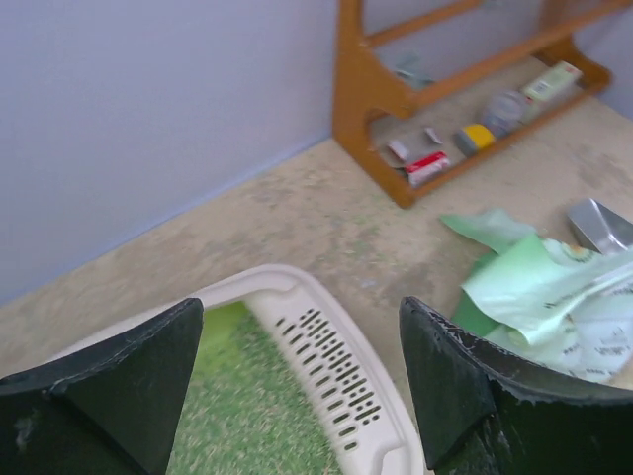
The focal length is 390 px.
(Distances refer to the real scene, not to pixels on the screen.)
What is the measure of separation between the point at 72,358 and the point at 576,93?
858 millimetres

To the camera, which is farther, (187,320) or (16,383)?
(187,320)

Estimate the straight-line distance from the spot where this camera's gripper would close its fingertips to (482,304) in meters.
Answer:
0.25

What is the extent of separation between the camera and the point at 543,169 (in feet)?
2.00

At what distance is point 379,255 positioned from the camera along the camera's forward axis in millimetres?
533

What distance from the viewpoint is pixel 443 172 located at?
1.897ft

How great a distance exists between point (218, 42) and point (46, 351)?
42.4cm

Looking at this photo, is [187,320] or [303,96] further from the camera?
[303,96]

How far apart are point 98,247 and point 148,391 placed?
1.668ft

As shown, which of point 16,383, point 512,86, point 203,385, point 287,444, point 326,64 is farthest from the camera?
point 512,86

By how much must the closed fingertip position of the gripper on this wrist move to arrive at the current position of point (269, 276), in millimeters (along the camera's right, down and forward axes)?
(-47, 13, 260)

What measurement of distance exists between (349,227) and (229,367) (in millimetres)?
248

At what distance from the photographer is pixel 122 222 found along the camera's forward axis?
0.53 m

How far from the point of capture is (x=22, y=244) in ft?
1.51

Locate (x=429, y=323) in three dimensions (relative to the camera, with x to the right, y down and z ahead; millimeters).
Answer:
(32, 24, 114)

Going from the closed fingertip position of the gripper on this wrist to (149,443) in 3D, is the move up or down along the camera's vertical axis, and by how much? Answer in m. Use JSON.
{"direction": "down", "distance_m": 0.029}

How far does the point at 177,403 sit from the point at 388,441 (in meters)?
0.27

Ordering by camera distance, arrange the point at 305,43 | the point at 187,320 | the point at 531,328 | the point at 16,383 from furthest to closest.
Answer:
the point at 305,43 → the point at 531,328 → the point at 187,320 → the point at 16,383

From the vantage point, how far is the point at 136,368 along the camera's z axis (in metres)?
0.09

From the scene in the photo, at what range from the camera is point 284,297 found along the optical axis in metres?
0.40

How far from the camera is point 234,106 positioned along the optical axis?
499 mm

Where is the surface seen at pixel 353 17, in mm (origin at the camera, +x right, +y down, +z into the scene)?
(38, -263, 450)

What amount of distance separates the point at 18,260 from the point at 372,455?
1.551 ft

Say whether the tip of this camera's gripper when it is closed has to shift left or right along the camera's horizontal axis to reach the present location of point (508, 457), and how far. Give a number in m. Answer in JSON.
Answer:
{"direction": "right", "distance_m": 0.041}

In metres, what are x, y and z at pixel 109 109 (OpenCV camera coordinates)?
(-0.228, -0.141, 0.409)

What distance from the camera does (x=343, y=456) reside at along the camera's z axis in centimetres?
33.8

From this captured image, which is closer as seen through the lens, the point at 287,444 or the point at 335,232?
the point at 287,444
